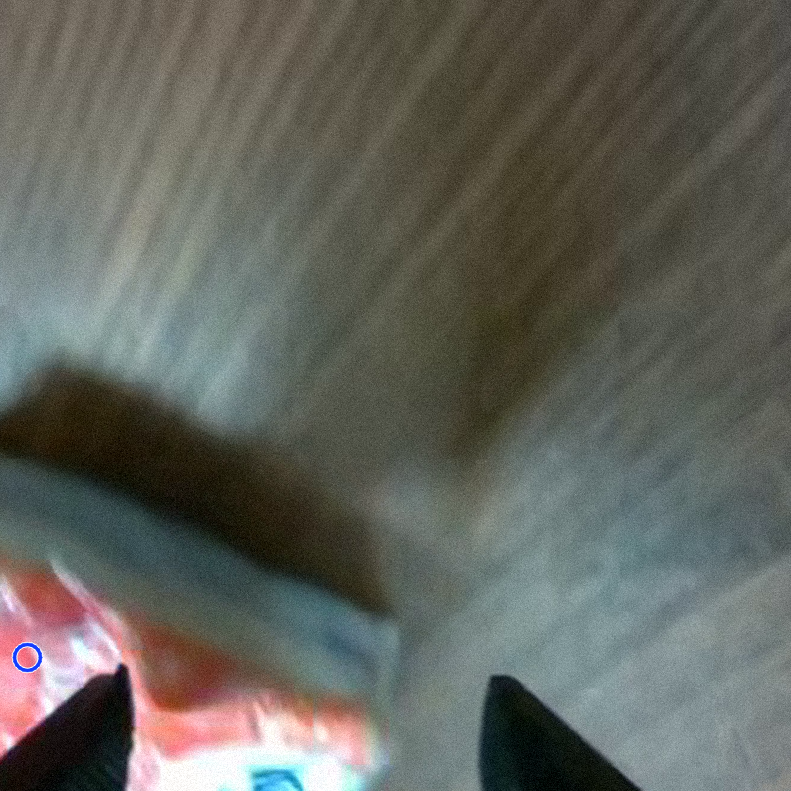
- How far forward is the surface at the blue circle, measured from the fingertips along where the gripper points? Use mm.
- about 20 millimeters
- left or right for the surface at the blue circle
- left
